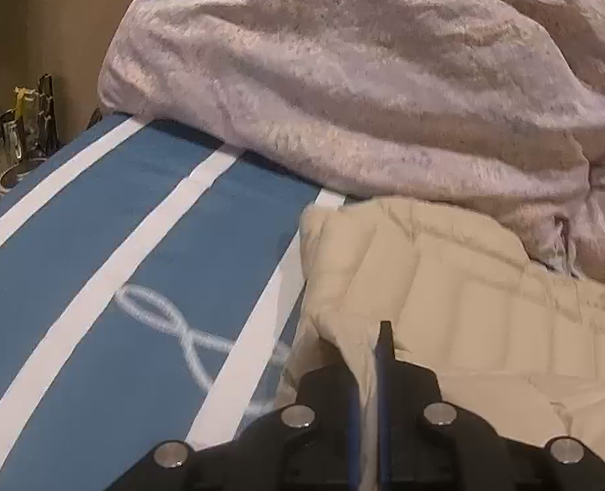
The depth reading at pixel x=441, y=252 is 359 millimetres.
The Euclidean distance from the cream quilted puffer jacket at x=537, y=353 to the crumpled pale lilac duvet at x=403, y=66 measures 306 millimetres.
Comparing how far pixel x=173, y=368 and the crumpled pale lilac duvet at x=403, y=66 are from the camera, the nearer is pixel x=173, y=368.
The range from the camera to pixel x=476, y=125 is 388 millimetres.
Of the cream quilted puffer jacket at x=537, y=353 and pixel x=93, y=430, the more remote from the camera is the cream quilted puffer jacket at x=537, y=353.
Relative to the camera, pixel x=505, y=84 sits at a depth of 358 millimetres.
